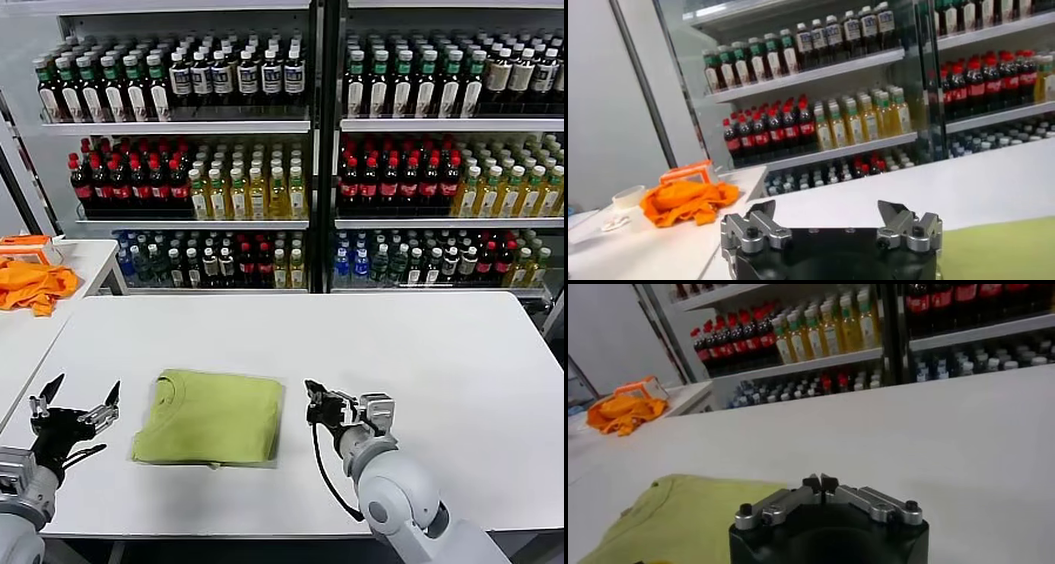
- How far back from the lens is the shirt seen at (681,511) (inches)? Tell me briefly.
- Close to 14.8 inches.
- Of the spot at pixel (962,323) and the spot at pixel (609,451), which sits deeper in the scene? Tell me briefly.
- the spot at pixel (962,323)
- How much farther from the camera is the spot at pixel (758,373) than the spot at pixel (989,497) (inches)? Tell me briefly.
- It's 35.3 inches farther away.
